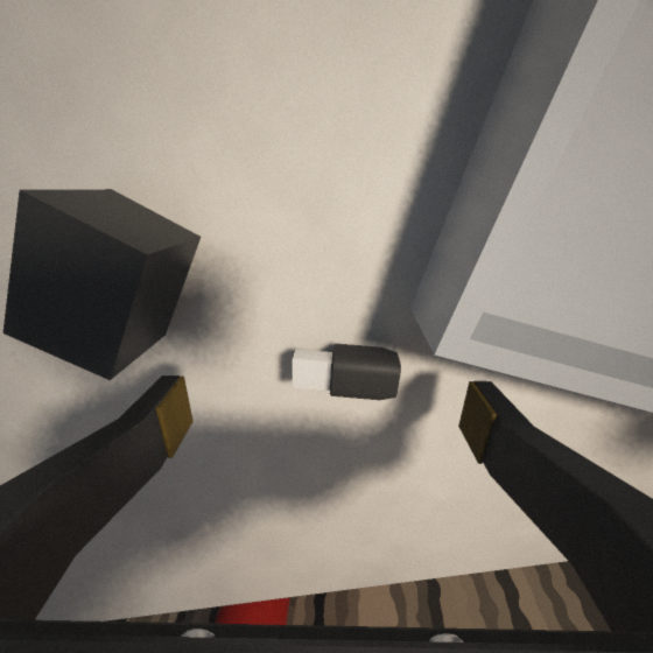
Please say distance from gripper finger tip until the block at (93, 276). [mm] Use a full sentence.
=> The block at (93, 276) sits 82 mm from the gripper's fingertips.
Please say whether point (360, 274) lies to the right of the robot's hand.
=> Yes.
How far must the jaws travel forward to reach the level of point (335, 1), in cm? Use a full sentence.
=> In the gripper's forward direction, the gap from the tips to point (335, 1) measures 2.6 cm.
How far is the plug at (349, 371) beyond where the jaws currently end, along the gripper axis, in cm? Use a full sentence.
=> Along the tool axis, the plug at (349, 371) sits beyond the tool tip by 0.7 cm.
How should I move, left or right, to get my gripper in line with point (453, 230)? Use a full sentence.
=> Relative to my fingers, point (453, 230) is on my right.
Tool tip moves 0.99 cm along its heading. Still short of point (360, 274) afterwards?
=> Yes.
